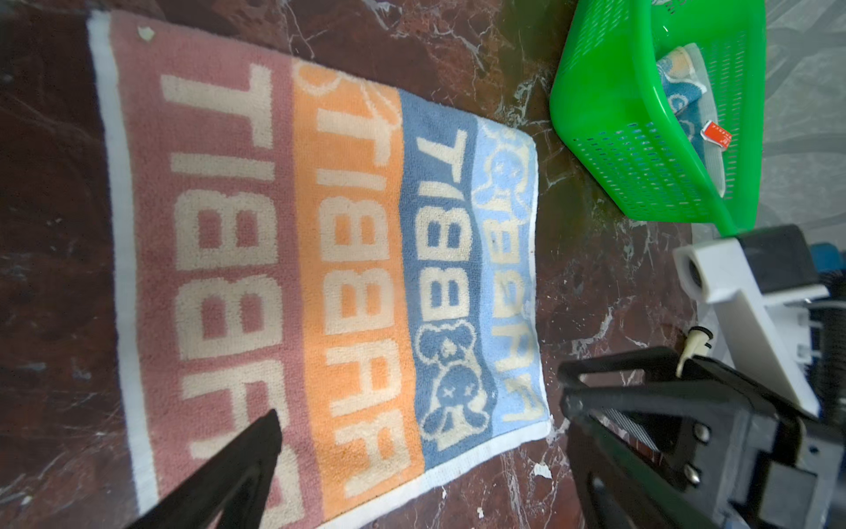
How much approach distance remains between the fingertips and the towel at pixel (324, 208)? Measure in inches.
Answer:
4.2 in
How much approach distance remains between the fingertips and the orange tag? Measure in inches.
Answer:
11.5 in
How should I move, left or right, to get my gripper in line with the towel at pixel (324, 208)?
Answer:
left
Need to know: does aligning with the orange tag require a leftward move of the jaws? Answer yes or no.
Answer:
no
Check the wrist cam and decide if the hand goes up or down to aim at the towel at pixel (324, 208).
Answer:
up
